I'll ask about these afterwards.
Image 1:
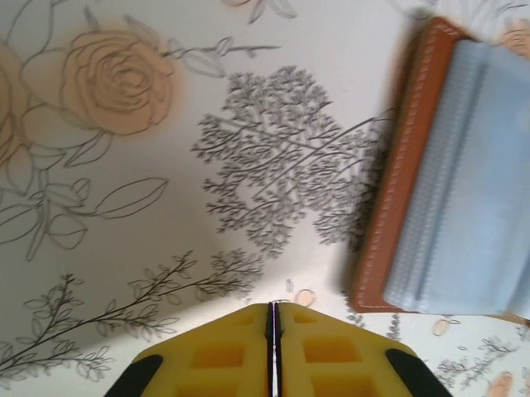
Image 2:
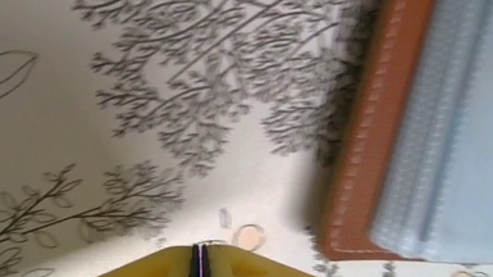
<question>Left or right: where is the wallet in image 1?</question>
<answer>right</answer>
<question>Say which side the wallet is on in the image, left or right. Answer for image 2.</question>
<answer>right</answer>
